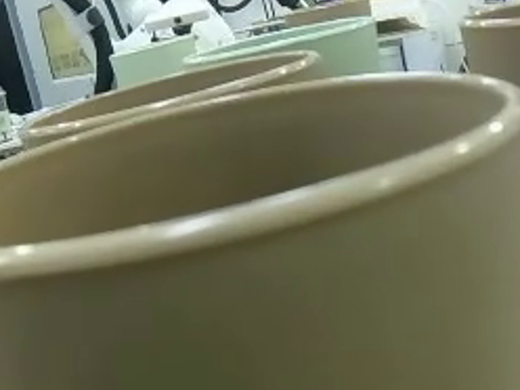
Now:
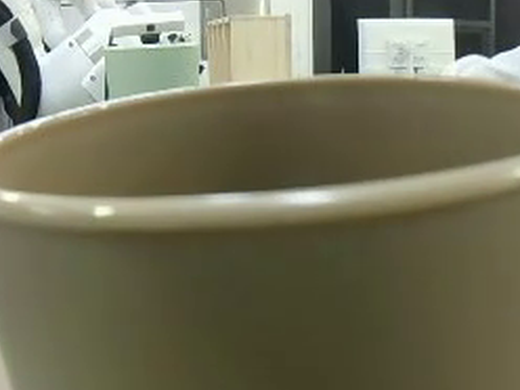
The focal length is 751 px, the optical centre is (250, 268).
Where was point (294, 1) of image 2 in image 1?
out of view
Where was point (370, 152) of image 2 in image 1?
moved
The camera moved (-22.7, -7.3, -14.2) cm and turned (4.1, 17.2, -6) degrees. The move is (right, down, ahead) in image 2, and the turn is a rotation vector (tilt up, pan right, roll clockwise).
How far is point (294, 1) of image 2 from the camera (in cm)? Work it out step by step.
Match in image 1: out of view, so can't triangulate
Depth ≈ 583.7 cm
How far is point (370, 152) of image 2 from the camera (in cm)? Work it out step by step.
Match in image 1: it moved, so can't triangulate
Depth ≈ 11.6 cm
